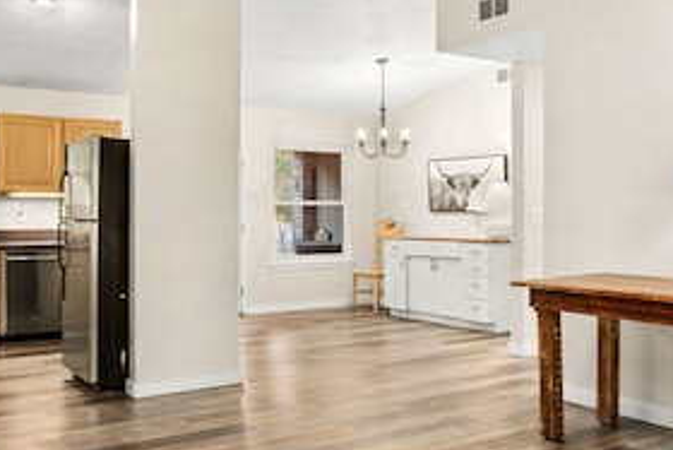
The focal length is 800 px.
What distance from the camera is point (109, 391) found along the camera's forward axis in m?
4.90

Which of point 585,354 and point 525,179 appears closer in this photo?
point 585,354

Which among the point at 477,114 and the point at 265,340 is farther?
the point at 477,114

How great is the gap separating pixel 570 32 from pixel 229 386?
9.55ft

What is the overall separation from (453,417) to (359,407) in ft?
1.77

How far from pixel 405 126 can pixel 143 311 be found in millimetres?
5050

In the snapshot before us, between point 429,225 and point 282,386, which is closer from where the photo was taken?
point 282,386

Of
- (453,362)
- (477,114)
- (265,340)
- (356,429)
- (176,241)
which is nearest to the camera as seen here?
(356,429)

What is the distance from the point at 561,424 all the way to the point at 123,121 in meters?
5.51

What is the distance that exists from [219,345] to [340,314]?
3736 mm

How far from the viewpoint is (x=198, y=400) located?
466 centimetres

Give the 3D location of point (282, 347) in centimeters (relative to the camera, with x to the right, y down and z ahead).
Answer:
(-43, 99, 654)

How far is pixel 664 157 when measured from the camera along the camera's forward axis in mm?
4009

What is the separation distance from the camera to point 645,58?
4.08 m

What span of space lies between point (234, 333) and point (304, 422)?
106 centimetres

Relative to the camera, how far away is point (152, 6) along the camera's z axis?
4.73 m

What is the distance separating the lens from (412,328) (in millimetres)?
7554

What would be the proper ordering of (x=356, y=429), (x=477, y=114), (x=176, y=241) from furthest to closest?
1. (x=477, y=114)
2. (x=176, y=241)
3. (x=356, y=429)

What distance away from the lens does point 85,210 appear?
502cm

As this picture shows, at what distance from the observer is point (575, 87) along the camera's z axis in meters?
4.45

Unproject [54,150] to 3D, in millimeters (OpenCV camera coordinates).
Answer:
(-2517, -667, 7233)

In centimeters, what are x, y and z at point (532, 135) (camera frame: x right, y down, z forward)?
(152, -69, 618)

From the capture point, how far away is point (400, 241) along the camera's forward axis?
829cm
